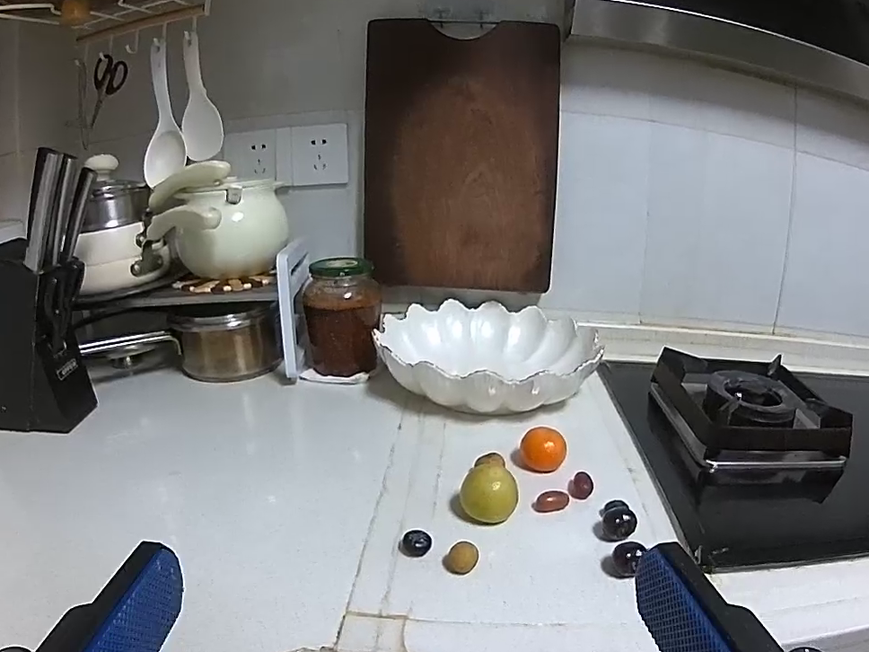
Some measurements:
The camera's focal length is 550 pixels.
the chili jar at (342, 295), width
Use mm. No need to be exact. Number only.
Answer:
95
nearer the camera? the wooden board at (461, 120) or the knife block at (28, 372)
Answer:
knife block
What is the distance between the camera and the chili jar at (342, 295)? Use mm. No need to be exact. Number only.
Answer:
683
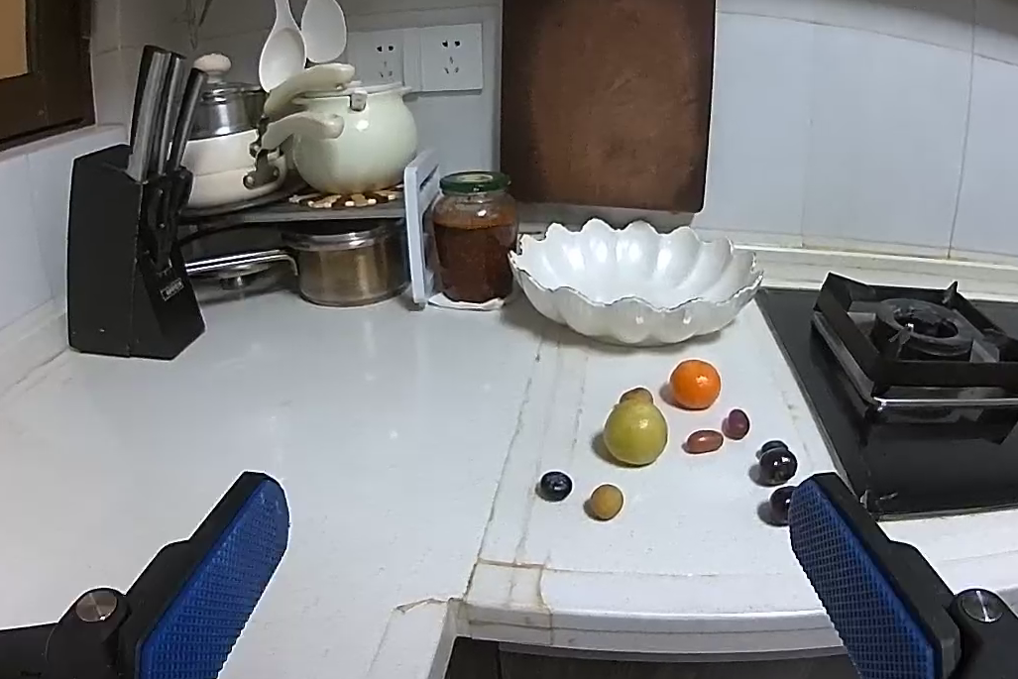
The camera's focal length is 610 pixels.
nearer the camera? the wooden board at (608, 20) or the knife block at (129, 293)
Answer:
knife block
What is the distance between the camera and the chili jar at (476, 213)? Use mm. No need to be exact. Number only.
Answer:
691
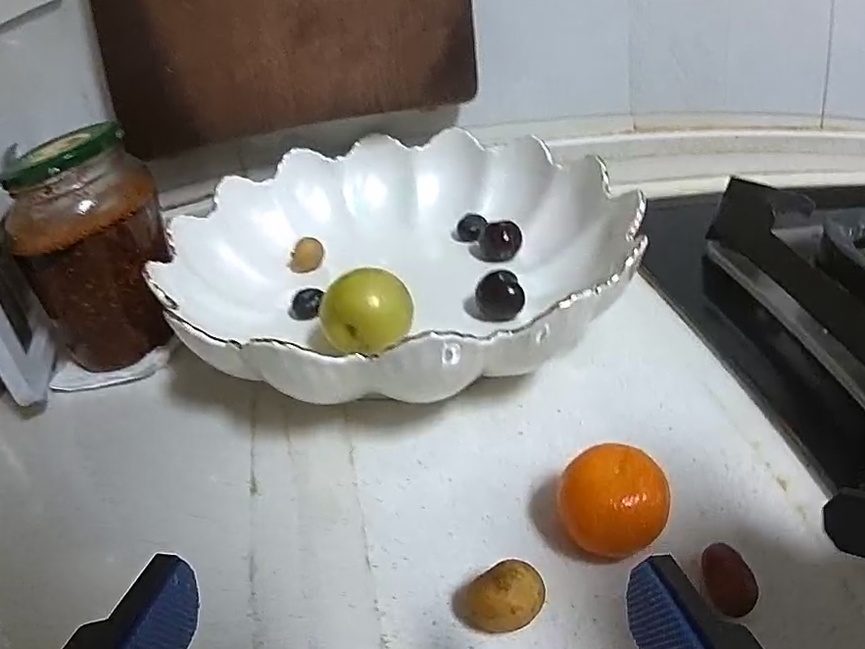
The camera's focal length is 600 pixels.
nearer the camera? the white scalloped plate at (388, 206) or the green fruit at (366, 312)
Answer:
green fruit
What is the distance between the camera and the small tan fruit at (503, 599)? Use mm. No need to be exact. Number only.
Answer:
197
